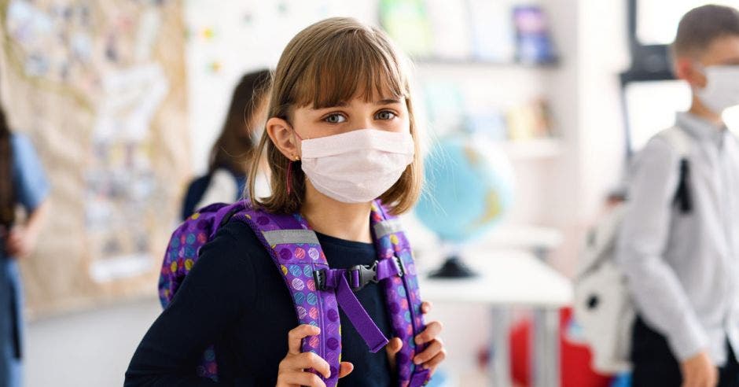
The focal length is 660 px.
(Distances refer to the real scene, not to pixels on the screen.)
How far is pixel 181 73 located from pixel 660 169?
2.10 m

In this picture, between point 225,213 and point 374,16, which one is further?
point 374,16

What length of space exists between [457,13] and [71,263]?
7.75 ft

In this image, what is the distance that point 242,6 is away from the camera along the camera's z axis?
10.0ft

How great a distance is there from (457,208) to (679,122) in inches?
29.3

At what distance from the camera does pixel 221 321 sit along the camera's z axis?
34.3 inches

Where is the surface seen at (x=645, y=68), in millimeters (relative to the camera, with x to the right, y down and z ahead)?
(1543, -698, 3711)

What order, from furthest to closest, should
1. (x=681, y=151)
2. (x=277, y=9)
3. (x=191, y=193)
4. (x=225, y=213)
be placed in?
(x=277, y=9)
(x=191, y=193)
(x=681, y=151)
(x=225, y=213)

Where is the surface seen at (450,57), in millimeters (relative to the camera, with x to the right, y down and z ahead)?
(440, -745, 3619)

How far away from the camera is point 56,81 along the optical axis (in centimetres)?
250

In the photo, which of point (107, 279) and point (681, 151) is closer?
point (681, 151)

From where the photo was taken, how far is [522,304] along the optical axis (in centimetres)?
200

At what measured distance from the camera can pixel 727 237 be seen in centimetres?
149

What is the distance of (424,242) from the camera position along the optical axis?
3.36m

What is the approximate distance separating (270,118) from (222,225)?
0.17 m

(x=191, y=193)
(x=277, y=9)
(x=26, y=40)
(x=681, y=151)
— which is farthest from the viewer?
(x=277, y=9)

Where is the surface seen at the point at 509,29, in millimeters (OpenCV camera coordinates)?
(805, -940, 3801)

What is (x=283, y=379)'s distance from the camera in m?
0.86

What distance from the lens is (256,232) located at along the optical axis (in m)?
0.92

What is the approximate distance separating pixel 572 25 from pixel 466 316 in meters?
1.80

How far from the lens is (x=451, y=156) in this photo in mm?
2094

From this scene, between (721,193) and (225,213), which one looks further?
(721,193)

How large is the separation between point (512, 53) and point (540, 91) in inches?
13.6
